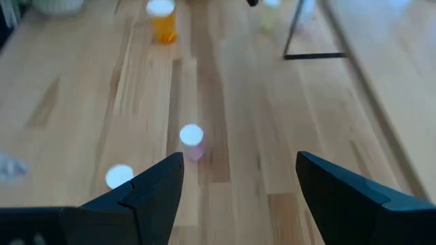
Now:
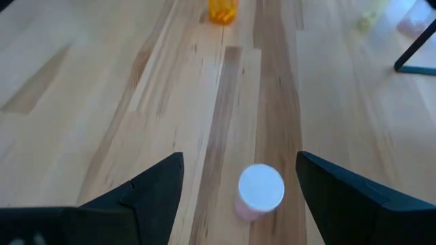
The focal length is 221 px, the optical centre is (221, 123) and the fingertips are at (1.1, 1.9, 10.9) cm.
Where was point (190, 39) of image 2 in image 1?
[147, 57]
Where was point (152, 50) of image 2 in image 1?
[121, 68]
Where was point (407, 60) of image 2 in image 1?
[287, 50]
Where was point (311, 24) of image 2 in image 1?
[230, 33]
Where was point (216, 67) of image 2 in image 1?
[167, 76]
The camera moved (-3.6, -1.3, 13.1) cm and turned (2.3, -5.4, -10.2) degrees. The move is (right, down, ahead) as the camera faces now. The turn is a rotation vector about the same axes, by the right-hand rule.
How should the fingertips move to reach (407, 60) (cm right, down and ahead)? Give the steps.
Match in image 1: (287, 50)
Lens distortion: small
With the camera's turn undone = (287, 50) rotated by (-2.3, 5.4, 10.2) degrees = (321, 72)
Disparity in x = 321 - 407 = -86 px
Pixels from centre = 321 - 221 = 100 px
Depth = (focal length × move right - pixels from centre × move ahead) / disparity = (221 × (-3.6) - 100 × 13.1) / (-86) = (-795.6 - 1310) / (-86) = -2105.6 / (-86) = 24.5 cm
Right of the camera ≈ 20.9 cm
Down from the camera ≈ -7.0 cm
From the fingertips = (right, down, depth) - fingertips = (20.9, -7.0, 24.5) - (1.1, 1.9, 10.9) = (19.8, -8.9, 13.6) cm
If I closed now, would that point be between the fingertips? no
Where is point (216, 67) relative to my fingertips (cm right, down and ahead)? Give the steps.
Match in image 1: (167, 76)
Lens distortion: small
With the camera's turn undone = (167, 76) rotated by (-2.3, 5.4, 10.2) degrees = (197, 79)
Disparity in x = 197 - 216 = -19 px
Pixels from centre = 197 - 221 = -24 px
Depth = (focal length × move right - pixels from centre × move ahead) / disparity = (221 × (-3.6) - (-24) × 13.1) / (-19) = (-795.6 - (-314.4)) / (-19) = -481.2 / (-19) = 25.3 cm
Right of the camera = (x - centre x) × depth / focal length = (216 - 221) × 25.3 / 221 = -0.6 cm
Down from the camera = (y - centre y) × depth / focal length = (67 - 123) × 25.3 / 221 = -6.4 cm
From the fingertips = (right, down, depth) - fingertips = (-0.6, -6.4, 25.3) - (1.1, 1.9, 10.9) = (-1.7, -8.3, 14.4) cm
If I closed now, would that point be between the fingertips? no
